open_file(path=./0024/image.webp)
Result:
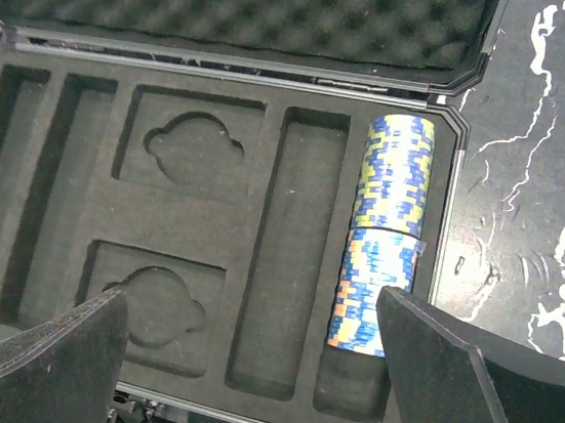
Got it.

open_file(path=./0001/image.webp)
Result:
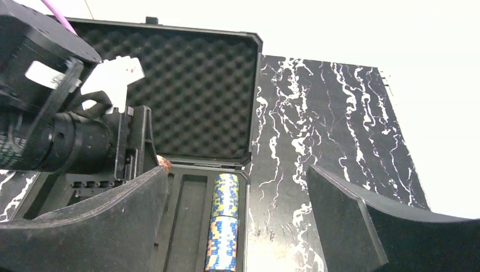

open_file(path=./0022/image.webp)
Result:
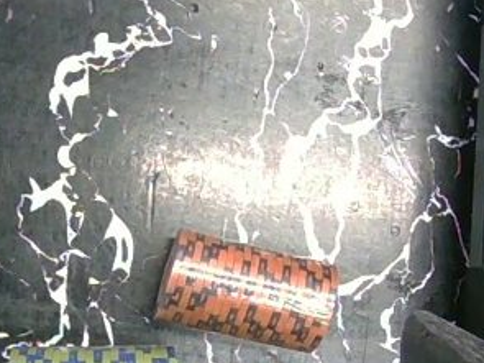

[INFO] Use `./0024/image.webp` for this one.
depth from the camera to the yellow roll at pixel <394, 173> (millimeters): 245
